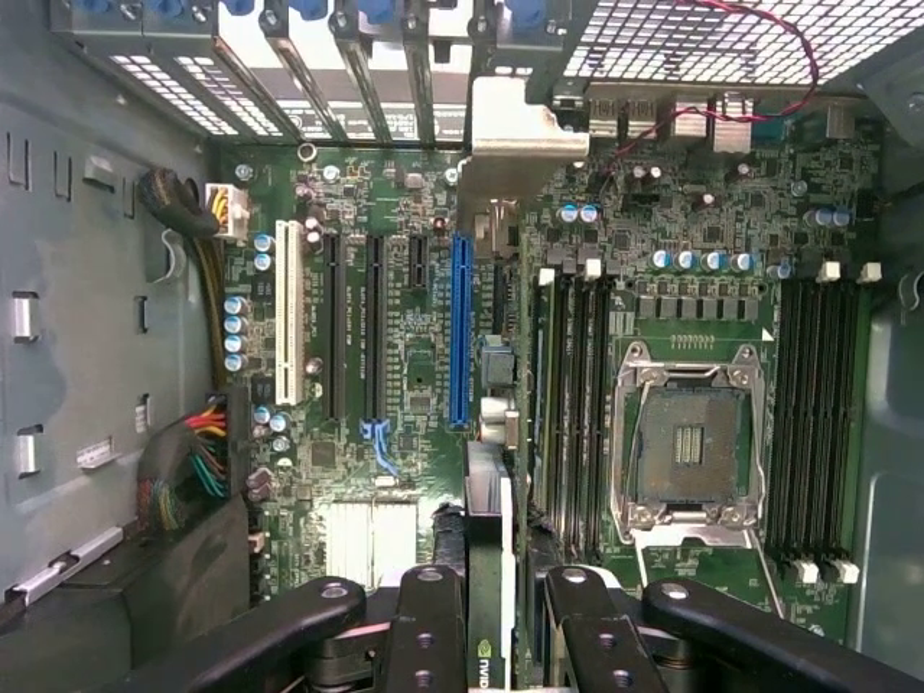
The true width of the open processor socket is 7.5 centimetres.
As for the gpu and the motherboard, the farther away is the motherboard.
